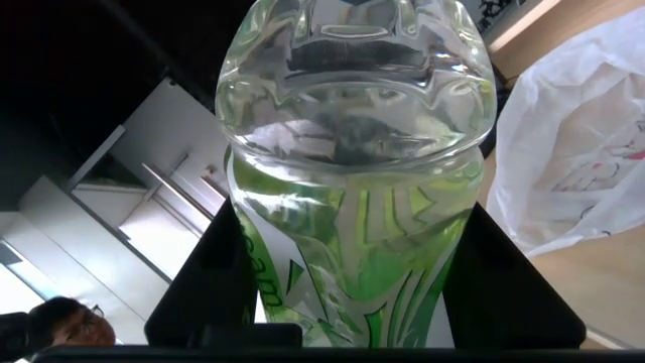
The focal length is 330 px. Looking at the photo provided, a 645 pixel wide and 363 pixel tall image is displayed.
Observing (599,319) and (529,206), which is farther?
(529,206)

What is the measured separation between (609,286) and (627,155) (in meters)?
0.194

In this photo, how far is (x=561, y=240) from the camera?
348 mm

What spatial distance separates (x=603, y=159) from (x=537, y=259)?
166mm

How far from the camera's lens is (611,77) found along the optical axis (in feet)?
1.513

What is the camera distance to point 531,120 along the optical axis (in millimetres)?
538

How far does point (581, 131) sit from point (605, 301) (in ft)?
1.026

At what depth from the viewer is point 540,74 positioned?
51.1 centimetres

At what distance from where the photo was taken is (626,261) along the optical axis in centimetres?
30.8

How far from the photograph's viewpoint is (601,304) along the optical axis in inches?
11.74

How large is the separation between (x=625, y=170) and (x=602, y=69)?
0.165m

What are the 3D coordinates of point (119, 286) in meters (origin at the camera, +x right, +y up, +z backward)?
(-1.539, -0.801, -2.502)

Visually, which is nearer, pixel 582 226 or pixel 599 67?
pixel 582 226

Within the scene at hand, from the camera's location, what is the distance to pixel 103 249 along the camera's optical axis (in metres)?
2.526

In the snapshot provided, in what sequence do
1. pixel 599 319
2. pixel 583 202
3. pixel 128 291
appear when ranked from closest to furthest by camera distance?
1. pixel 599 319
2. pixel 583 202
3. pixel 128 291

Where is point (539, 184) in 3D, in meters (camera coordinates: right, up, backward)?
(0.334, -0.004, -0.503)

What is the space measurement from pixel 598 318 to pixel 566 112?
1.209ft

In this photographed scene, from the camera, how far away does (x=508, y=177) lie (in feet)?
1.656

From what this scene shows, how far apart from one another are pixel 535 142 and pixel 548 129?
3.5 centimetres

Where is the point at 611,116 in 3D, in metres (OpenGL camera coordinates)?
(0.415, 0.094, -0.470)

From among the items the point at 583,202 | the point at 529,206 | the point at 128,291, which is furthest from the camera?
the point at 128,291

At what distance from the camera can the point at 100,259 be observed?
2.506m

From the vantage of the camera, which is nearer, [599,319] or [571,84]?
[599,319]
